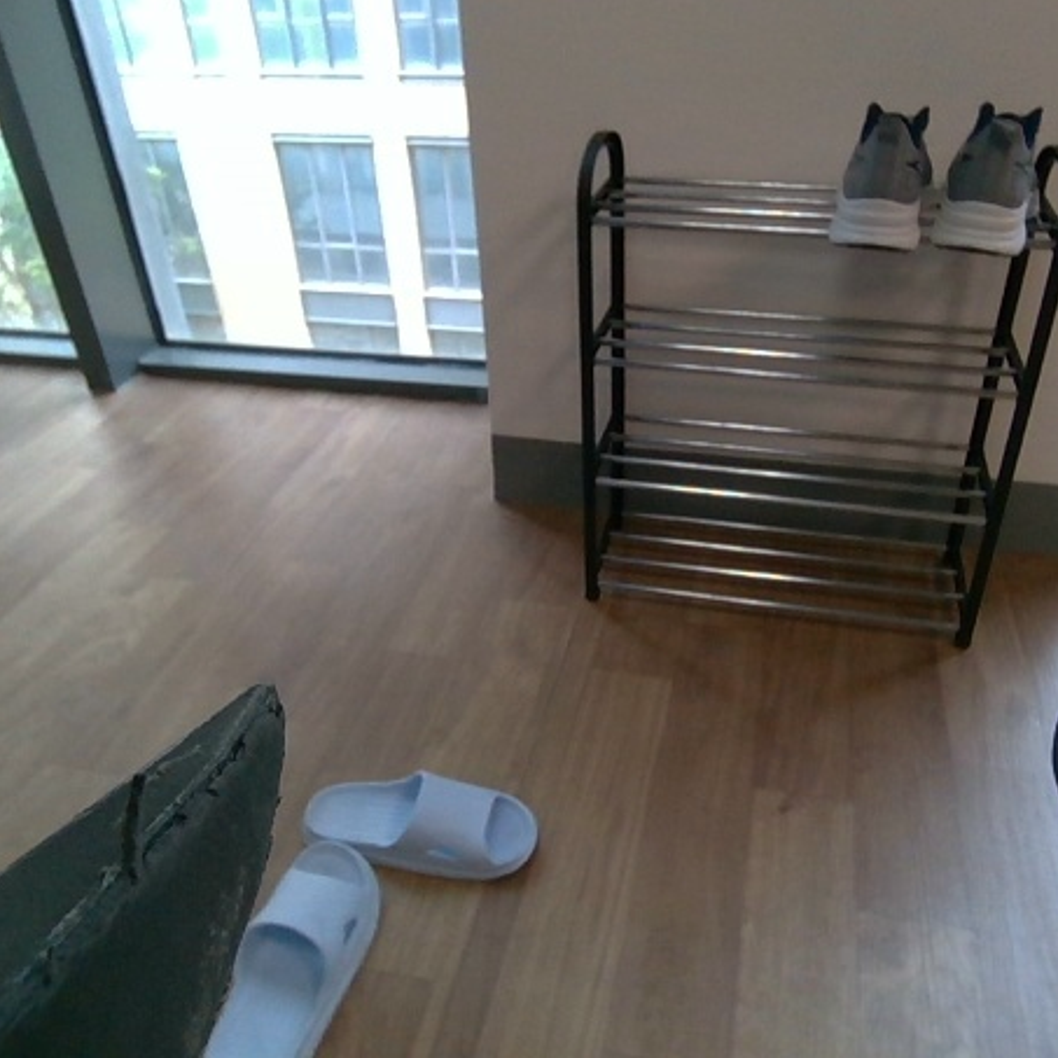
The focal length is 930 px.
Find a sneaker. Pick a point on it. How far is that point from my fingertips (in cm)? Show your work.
Where the fingertips would meet: pixel (667, 717), depth ≈ 10.0 cm
Sneaker: pixel (886, 176), depth ≈ 77.2 cm
Forward = object depth − fingertip depth = 77.2 − 10.0 = 67.2 cm
Right of the fingertips ≈ 23.6 cm
Down from the fingertips ≈ -30.0 cm
Total distance = √(forward² + right² + down²) = √(67.2² + 23.6² + (-30.0)²) = 77.3 cm
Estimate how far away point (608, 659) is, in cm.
103.9
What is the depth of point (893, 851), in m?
0.82
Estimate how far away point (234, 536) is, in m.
1.26
